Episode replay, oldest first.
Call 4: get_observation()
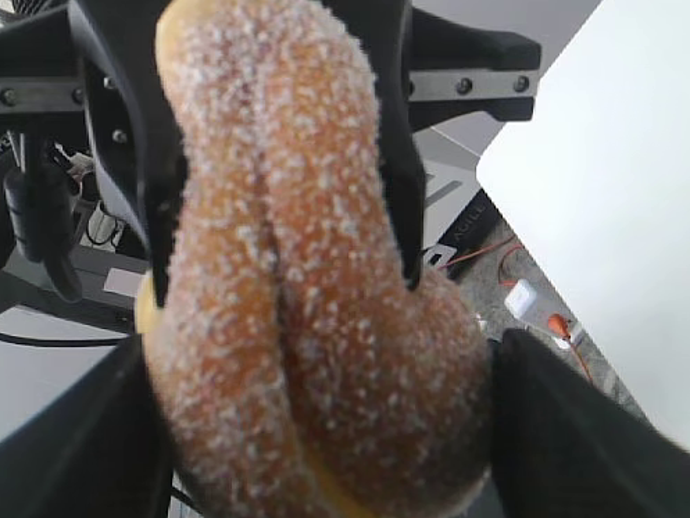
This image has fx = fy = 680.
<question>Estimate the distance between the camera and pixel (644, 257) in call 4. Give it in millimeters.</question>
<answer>approx. 529mm</answer>
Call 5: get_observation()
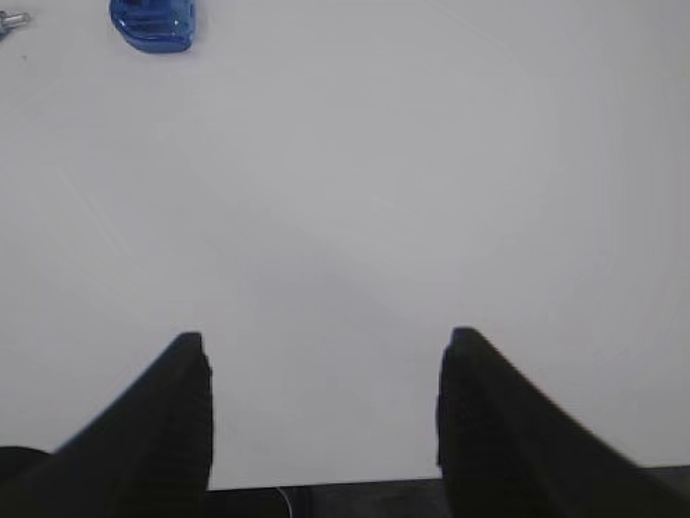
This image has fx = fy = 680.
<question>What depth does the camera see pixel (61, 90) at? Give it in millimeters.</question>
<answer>approx. 340mm</answer>
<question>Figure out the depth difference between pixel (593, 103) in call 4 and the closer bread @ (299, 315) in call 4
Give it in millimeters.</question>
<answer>approx. 568mm</answer>
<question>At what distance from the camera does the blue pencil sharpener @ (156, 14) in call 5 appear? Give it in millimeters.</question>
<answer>approx. 329mm</answer>
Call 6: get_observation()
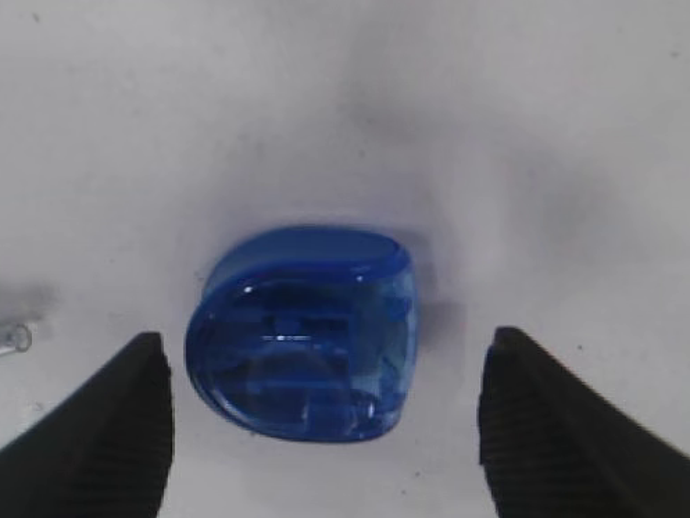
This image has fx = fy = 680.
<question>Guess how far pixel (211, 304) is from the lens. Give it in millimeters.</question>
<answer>approx. 119mm</answer>
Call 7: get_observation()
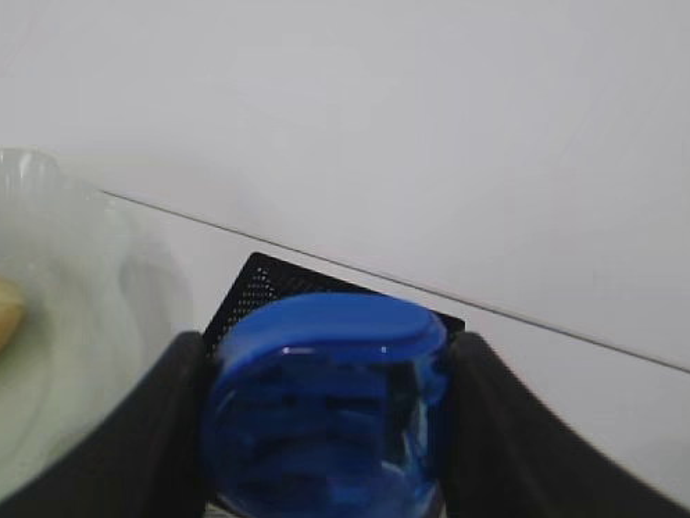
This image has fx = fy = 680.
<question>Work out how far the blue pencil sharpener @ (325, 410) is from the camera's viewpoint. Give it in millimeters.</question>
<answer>approx. 104mm</answer>
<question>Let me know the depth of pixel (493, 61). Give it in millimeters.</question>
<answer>approx. 406mm</answer>
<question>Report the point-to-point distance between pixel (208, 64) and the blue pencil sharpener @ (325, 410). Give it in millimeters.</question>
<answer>approx. 379mm</answer>
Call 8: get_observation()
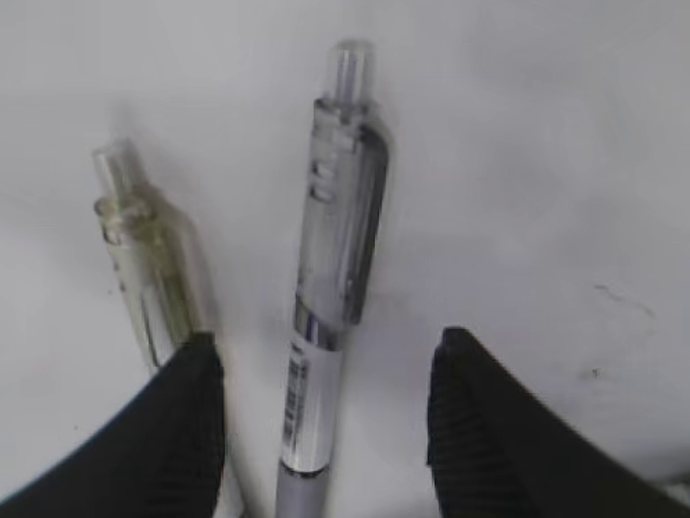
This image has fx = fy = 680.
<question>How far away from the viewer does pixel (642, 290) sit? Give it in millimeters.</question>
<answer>approx. 141mm</answer>
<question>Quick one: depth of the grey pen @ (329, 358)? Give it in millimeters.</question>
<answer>approx. 150mm</answer>
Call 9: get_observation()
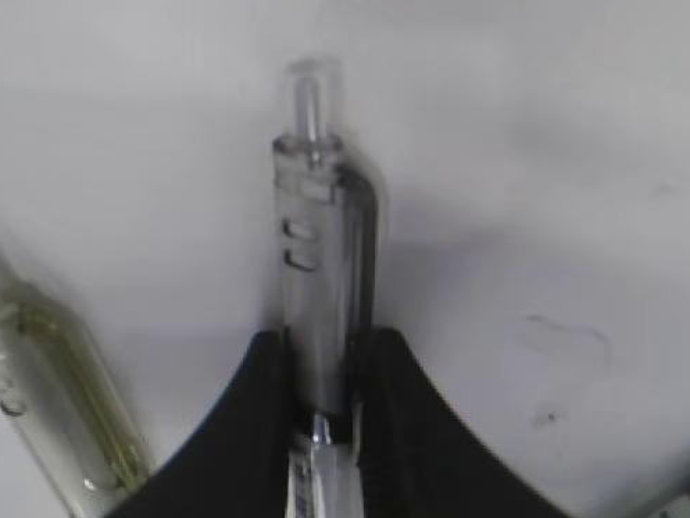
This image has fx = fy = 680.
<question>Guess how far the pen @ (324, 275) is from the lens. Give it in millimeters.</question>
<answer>approx. 106mm</answer>
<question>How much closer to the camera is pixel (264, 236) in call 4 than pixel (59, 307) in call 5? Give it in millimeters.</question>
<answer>251mm</answer>
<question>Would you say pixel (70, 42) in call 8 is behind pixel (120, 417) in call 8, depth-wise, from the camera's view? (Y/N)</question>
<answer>Y</answer>
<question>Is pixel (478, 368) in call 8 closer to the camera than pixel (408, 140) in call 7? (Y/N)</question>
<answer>Y</answer>
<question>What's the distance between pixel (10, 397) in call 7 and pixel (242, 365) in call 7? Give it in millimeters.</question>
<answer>approx. 271mm</answer>
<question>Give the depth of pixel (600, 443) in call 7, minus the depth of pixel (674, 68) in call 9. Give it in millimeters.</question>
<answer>182mm</answer>
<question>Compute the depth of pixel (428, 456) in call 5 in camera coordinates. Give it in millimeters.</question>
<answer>approx. 335mm</answer>
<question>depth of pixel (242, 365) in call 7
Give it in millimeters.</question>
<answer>approx. 102mm</answer>
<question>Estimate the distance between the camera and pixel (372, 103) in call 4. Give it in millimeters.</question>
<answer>approx. 90mm</answer>
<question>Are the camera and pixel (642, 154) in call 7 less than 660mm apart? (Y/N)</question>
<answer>Y</answer>
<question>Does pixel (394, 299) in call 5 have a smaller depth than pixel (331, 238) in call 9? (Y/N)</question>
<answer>N</answer>
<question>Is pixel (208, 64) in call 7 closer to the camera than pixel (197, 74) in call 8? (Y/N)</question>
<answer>N</answer>
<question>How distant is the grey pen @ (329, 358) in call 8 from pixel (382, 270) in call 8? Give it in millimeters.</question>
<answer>approx. 22mm</answer>
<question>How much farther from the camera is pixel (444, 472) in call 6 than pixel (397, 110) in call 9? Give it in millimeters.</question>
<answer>45mm</answer>
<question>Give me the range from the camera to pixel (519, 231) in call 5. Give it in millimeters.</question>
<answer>approx. 342mm</answer>
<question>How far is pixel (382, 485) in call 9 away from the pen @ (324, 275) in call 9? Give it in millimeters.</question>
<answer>approx. 32mm</answer>
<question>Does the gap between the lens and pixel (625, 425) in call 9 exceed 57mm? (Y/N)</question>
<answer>Y</answer>
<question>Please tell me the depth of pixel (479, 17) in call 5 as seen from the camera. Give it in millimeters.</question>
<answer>approx. 349mm</answer>
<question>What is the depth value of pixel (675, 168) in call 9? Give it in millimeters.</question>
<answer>approx. 108mm</answer>
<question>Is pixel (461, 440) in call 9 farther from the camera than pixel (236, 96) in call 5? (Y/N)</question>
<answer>N</answer>
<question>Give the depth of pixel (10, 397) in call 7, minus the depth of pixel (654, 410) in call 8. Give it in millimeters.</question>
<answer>176mm</answer>
